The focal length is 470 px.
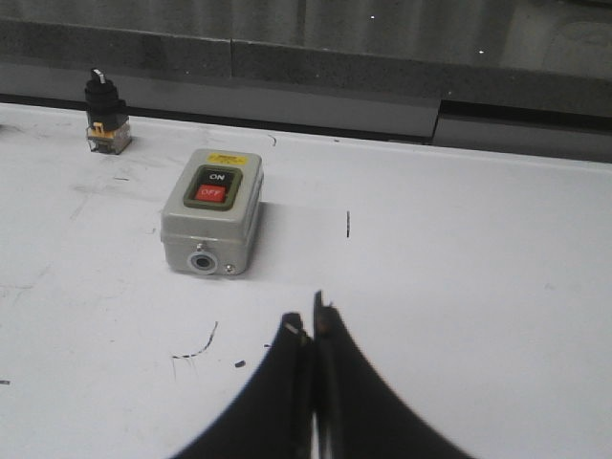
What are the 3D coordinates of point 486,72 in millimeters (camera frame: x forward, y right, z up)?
(463, 179, 143)

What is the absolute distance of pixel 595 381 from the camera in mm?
285

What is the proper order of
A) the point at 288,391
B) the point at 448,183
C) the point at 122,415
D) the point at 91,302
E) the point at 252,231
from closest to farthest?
the point at 288,391 → the point at 122,415 → the point at 91,302 → the point at 252,231 → the point at 448,183

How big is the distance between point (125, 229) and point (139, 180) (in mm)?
71

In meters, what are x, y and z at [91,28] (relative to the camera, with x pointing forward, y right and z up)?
(0.472, -0.210, 0.189)

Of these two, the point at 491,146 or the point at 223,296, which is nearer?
the point at 223,296

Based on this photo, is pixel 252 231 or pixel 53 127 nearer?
pixel 252 231

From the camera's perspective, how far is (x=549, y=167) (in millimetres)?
503

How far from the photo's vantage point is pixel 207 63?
0.480 meters

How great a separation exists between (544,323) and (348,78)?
28.9 cm

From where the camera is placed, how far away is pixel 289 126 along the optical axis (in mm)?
532

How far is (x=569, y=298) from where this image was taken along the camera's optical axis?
0.342 meters

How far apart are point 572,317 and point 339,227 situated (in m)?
0.178

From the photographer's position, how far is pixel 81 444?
23.1 centimetres

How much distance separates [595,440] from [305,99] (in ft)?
1.276

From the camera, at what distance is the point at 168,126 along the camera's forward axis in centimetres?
51.3

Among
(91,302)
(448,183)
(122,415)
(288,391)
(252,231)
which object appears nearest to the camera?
(288,391)

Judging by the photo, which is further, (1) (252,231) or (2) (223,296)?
(1) (252,231)

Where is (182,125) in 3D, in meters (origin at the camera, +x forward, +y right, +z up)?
(0.517, -0.133, 0.102)

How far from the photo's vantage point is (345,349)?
90 mm

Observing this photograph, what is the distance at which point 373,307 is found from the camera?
32.1 cm

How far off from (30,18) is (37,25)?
0.010 m

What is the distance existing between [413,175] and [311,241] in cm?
15.4
